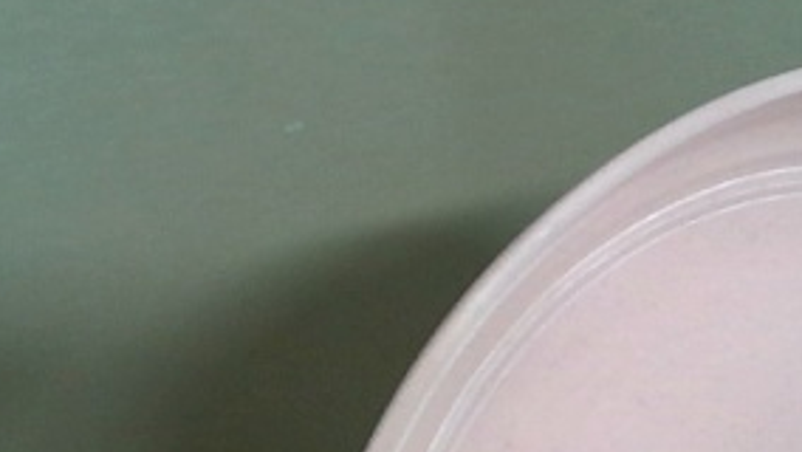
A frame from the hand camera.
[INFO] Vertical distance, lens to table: 26.1 cm
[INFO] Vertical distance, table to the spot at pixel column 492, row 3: 0.0 cm
